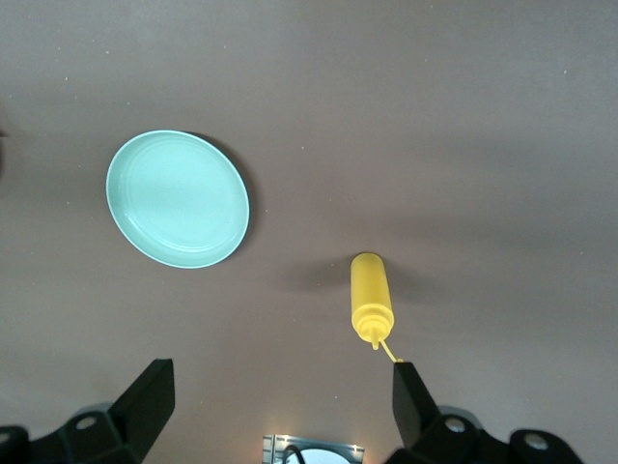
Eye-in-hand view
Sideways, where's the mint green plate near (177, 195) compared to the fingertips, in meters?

Around 0.173 m to the left.

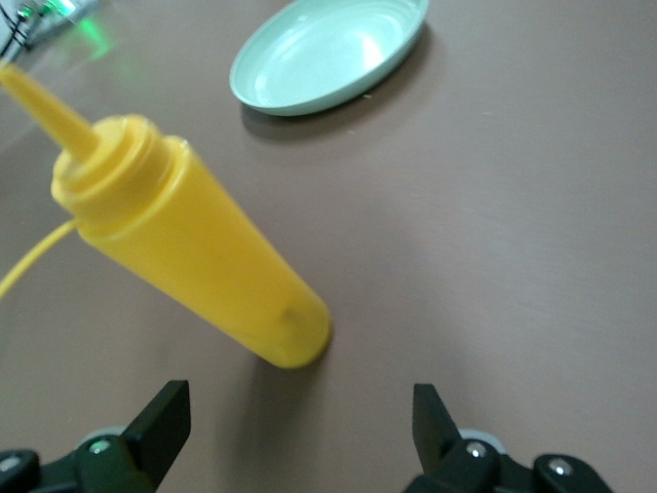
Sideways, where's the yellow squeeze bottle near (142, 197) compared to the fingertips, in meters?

Around 0.049 m to the left.

